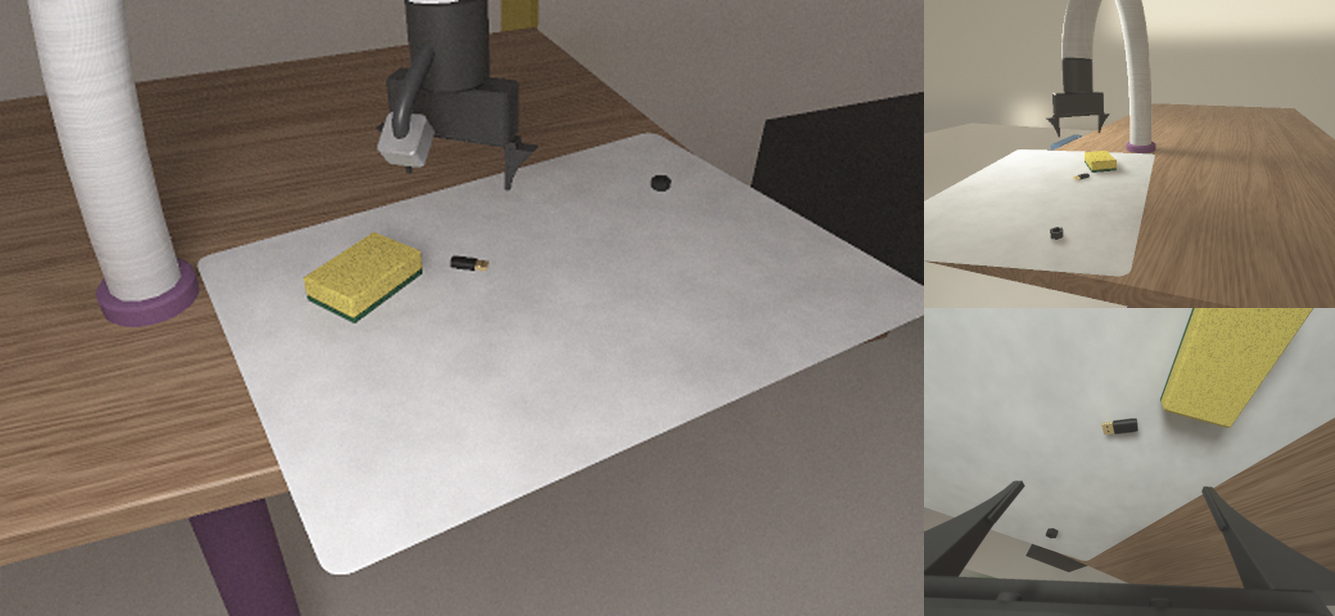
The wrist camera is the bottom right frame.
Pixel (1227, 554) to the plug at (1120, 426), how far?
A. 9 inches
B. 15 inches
B
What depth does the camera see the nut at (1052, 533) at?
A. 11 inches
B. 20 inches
A
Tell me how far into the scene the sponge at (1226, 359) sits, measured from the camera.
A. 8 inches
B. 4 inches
B
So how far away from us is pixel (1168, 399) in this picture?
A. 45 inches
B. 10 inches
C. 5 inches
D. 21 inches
C
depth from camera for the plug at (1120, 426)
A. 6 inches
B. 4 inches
A
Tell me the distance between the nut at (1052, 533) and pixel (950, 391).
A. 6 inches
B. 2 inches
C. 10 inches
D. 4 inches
C
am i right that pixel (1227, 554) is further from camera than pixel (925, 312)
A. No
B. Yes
B
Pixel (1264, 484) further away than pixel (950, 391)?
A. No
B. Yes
B
